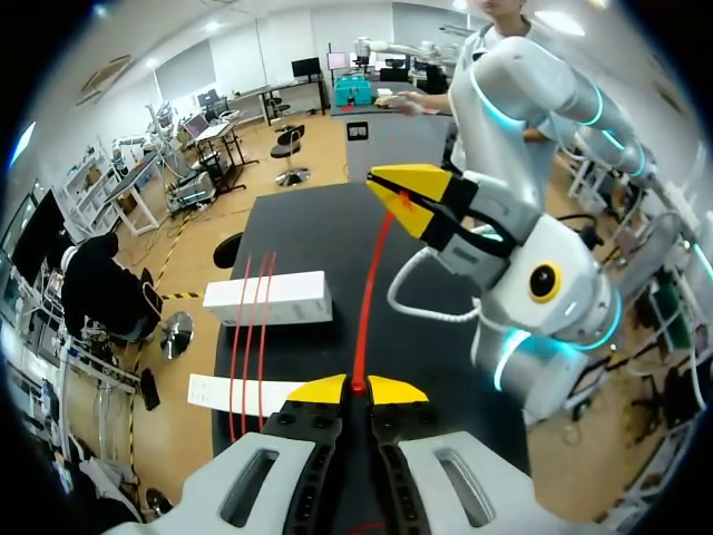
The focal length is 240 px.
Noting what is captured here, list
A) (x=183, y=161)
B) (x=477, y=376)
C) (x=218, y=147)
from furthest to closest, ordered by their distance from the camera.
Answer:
(x=218, y=147)
(x=183, y=161)
(x=477, y=376)

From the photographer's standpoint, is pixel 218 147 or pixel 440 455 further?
pixel 218 147

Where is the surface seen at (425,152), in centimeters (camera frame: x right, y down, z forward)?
(50.4, -98.4, 165.2)

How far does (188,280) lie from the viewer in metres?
1.606

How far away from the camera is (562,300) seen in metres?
0.107

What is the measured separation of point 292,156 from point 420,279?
2.728m

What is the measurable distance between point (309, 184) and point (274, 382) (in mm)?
2193

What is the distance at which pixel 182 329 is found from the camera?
4.351ft

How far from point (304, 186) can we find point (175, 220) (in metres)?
1.669

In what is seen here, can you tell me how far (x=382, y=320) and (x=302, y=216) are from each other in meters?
0.431

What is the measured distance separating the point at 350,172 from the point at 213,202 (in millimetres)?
1638

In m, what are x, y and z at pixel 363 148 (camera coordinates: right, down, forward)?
(0.016, -0.972, 1.626)

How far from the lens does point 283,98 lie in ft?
10.662

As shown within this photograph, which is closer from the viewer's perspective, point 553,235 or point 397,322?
point 553,235

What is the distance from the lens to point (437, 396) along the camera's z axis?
0.412 meters

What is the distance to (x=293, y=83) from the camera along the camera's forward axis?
302.5 centimetres

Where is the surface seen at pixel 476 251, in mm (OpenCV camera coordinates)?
(85, -18, 160)

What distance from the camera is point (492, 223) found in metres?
0.148

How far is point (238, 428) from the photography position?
0.371 meters

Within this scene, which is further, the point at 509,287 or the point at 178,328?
the point at 178,328

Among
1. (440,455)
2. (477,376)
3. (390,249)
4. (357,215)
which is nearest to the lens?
(440,455)

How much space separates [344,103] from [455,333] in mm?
1802

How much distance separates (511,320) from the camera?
14.4cm
